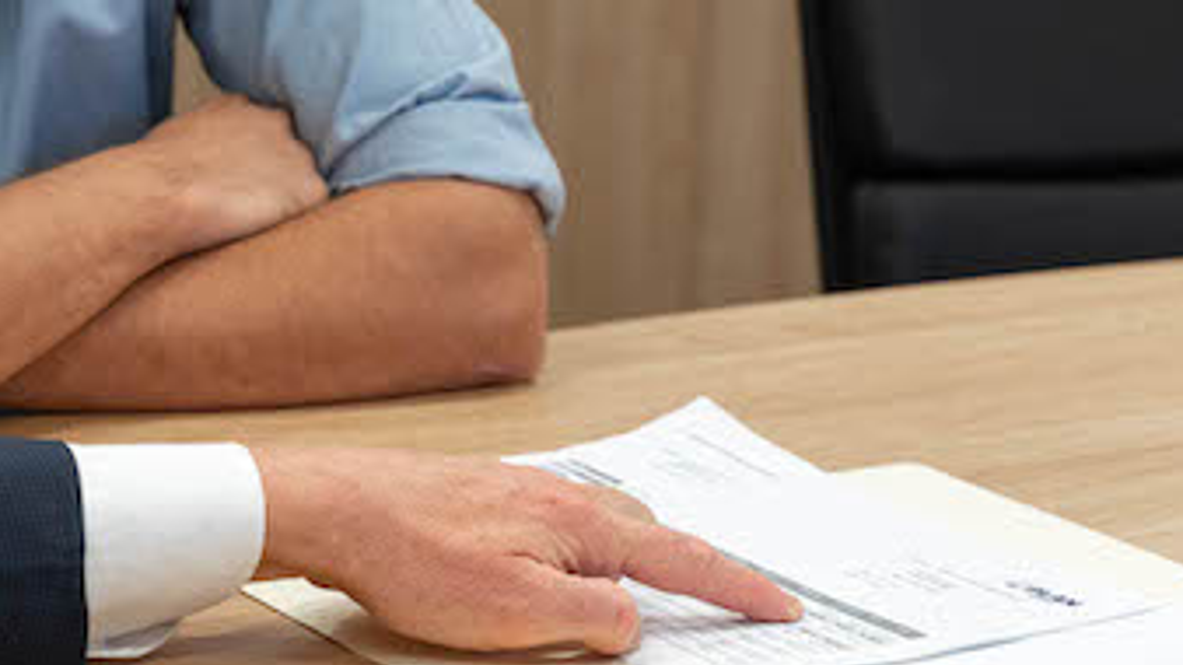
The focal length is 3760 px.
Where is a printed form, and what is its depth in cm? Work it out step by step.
Location: (813, 561)
Edges: (526, 463), (1142, 610)
Size in the image = √((1142 - 526)² + (610 - 463)²) = 633 px
Real size ≈ 21.5 cm
Depth = focal length × real size / size in the image = 3760 × 21.5 / 633 = 127.7 cm
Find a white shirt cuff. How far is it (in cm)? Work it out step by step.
Location: (162, 537)
Edges: (96, 656), (215, 446)
Size in the image = √((215 - 96)² + (656 - 446)²) = 241 px
Real size ≈ 7.7 cm
Depth = focal length × real size / size in the image = 3760 × 7.7 / 241 = 120.1 cm
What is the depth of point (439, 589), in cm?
119.7
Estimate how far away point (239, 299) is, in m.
1.506
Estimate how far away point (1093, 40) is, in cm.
193.4
